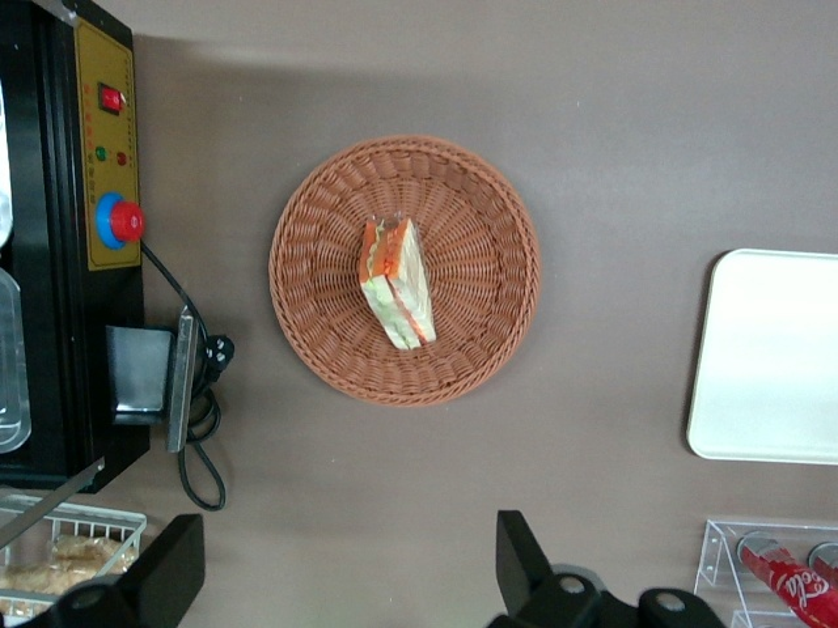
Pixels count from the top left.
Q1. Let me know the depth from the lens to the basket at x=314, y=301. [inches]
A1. 23.2

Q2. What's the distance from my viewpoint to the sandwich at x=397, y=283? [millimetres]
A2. 481

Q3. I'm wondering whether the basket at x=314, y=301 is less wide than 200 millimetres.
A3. no

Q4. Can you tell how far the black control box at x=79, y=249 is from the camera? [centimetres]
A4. 47.2

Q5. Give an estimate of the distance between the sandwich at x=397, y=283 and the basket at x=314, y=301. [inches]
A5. 5.8

